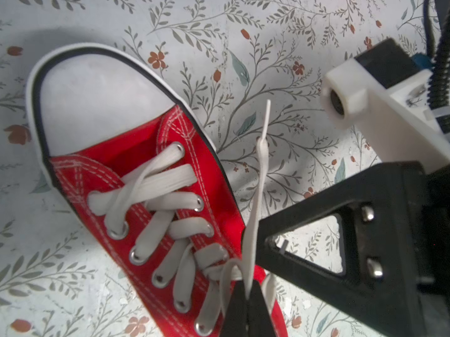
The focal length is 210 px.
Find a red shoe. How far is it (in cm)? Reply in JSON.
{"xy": [129, 161], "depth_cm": 11.1}
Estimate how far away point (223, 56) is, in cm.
18.4
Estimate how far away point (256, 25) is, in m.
0.20
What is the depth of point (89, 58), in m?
0.10
